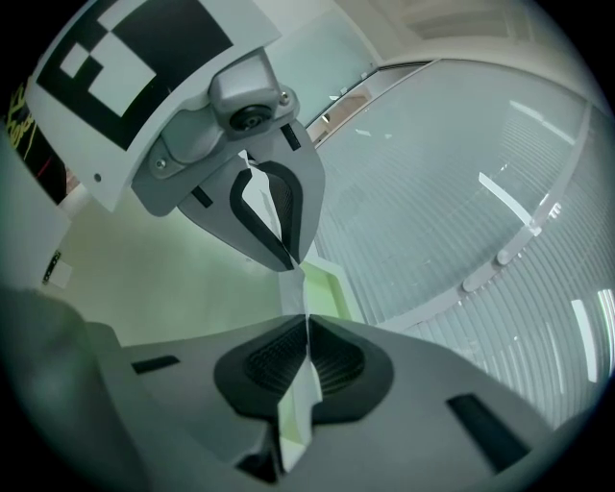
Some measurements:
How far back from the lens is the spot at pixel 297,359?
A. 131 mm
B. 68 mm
B.
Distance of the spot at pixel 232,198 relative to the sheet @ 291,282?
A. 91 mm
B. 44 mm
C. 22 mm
A.
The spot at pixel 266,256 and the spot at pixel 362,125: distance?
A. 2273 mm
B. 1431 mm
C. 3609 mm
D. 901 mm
D.
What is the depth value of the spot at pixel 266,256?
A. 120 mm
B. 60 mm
A.
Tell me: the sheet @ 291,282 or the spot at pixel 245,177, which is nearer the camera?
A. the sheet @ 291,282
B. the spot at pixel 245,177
B.
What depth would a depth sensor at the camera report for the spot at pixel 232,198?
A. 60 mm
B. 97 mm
B.
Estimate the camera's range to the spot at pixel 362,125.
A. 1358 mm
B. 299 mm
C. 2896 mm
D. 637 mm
D.
